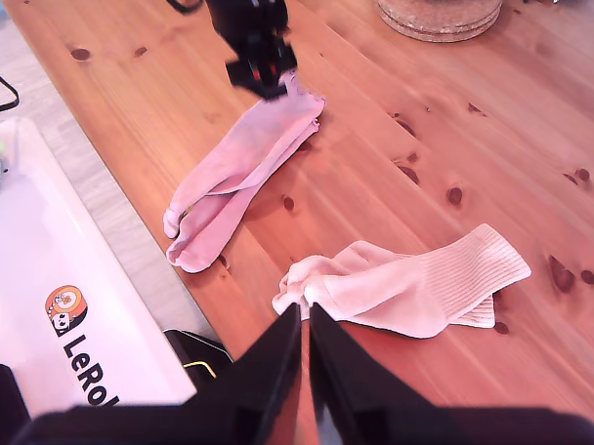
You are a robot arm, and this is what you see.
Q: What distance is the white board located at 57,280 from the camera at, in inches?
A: Around 17.1 in.
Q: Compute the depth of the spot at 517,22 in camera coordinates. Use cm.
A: Around 63.2 cm.
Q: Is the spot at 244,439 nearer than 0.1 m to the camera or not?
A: Yes.
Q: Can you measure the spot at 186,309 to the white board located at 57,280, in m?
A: Around 0.828 m.
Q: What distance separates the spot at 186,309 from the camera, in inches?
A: Around 48.7 in.
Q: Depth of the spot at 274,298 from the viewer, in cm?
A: Around 43.6 cm.
